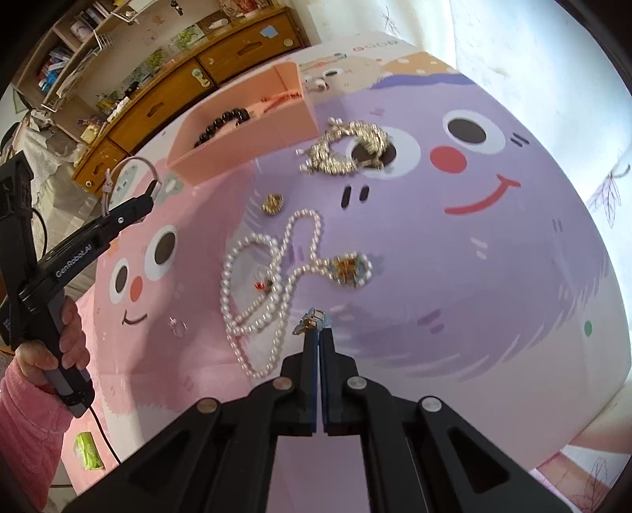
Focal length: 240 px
Prompt: Looking at this photo, what's the depth of the spot at pixel <439, 135>?
Response: around 17.7 centimetres

Prompt: Estimate depth: the spot at pixel <207, 343>.
Response: around 18.6 centimetres

Prompt: What's the camera-distance offset of the spot at pixel <110, 261> beyond the spot at pixel <306, 242>?
Response: around 10.9 centimetres

Prompt: I want to know how far the spot at pixel <350, 158> is from the camera.
Response: around 19.6 centimetres

